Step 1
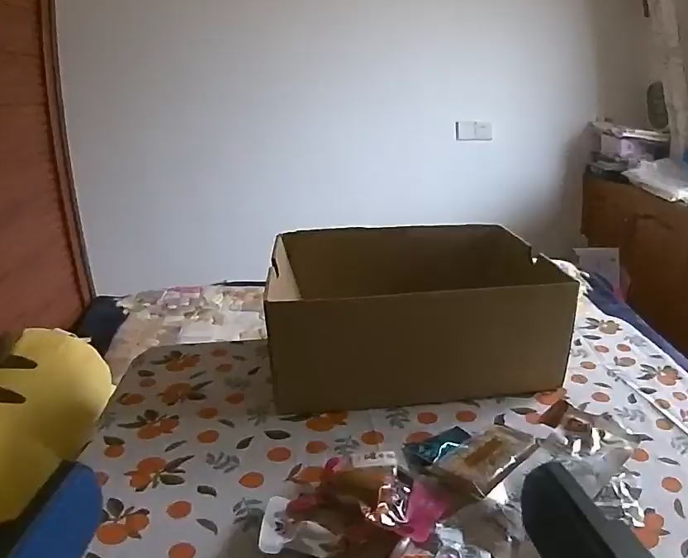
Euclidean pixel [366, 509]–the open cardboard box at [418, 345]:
18 centimetres
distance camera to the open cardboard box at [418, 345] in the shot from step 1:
46 centimetres
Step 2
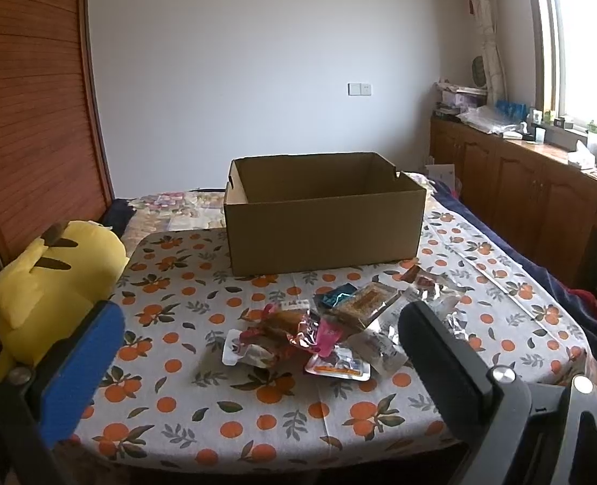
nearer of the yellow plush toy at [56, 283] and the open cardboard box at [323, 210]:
The open cardboard box
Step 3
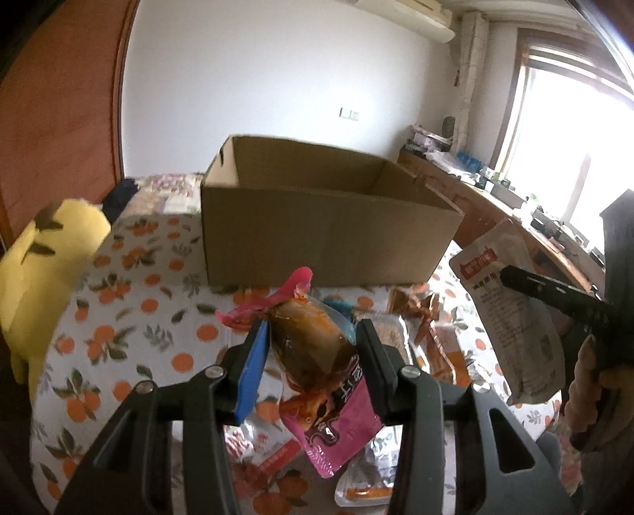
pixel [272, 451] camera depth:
14 centimetres
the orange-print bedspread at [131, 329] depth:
18 centimetres
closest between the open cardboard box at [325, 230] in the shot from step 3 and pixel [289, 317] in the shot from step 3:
Pixel [289, 317] in the shot from step 3
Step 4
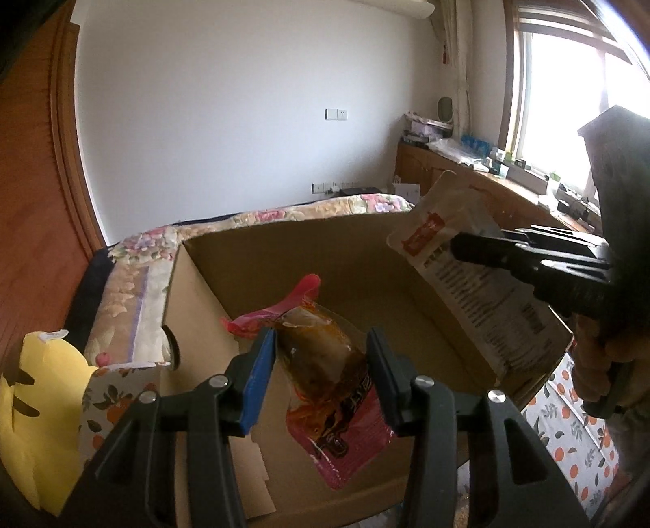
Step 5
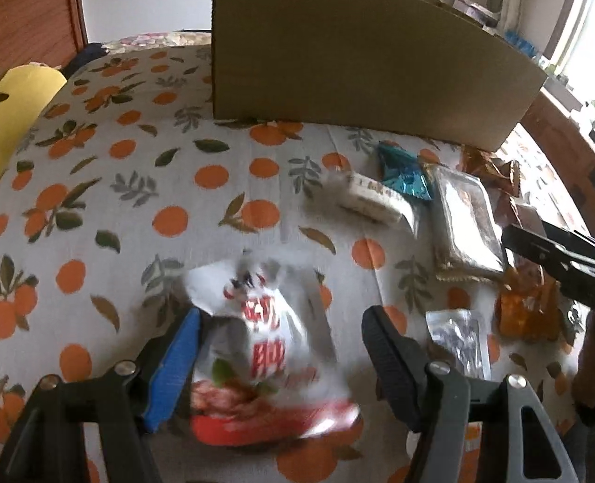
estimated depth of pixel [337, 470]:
10 centimetres
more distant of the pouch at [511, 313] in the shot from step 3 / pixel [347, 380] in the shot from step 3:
The pouch at [511, 313] in the shot from step 3
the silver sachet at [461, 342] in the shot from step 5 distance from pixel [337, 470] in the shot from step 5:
9 centimetres
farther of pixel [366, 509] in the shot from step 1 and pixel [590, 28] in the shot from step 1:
Pixel [590, 28] in the shot from step 1
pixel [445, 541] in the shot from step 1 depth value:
30 centimetres
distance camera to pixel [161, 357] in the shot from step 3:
17 centimetres
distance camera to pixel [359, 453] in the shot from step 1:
43 centimetres
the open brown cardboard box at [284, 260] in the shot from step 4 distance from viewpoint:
26 centimetres
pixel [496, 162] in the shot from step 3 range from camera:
140 centimetres
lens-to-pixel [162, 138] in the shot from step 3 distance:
148 centimetres
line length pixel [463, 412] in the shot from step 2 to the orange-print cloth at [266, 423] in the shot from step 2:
26 centimetres
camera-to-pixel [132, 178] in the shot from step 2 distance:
213 centimetres
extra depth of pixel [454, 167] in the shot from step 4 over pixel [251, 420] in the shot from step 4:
133 centimetres
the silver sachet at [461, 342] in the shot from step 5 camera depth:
13 centimetres
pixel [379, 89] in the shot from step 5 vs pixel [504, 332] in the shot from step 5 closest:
Pixel [504, 332] in the shot from step 5
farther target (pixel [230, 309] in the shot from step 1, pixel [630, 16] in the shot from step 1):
Pixel [630, 16] in the shot from step 1
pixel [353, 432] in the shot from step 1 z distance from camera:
46 centimetres
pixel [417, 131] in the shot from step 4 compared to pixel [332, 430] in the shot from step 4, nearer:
Pixel [332, 430] in the shot from step 4
